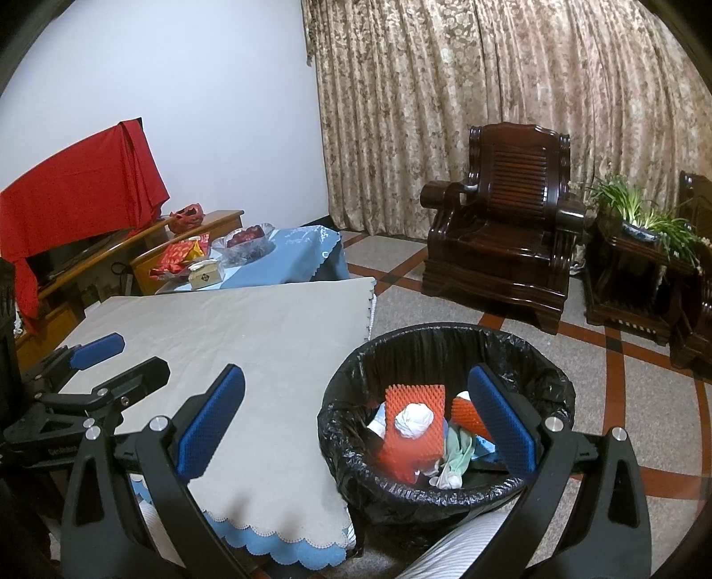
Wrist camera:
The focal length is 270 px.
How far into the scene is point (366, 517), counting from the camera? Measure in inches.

roughly 9.8 inches

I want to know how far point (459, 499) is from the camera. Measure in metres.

roughly 0.198 metres

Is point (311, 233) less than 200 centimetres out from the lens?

yes

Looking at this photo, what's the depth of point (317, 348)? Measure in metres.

roughly 0.508 metres

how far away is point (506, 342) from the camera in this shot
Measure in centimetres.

roughly 40.5 centimetres

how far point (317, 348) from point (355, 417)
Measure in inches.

roughly 7.0 inches

